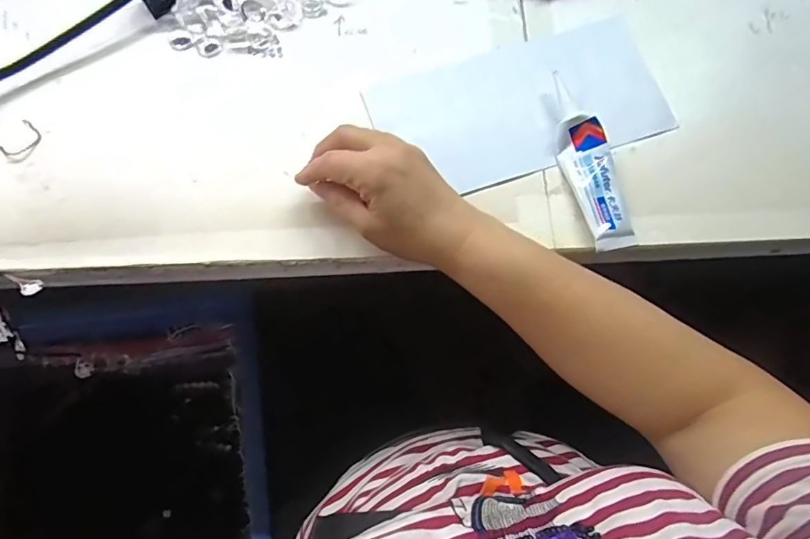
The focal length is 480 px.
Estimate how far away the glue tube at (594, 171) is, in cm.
37.3
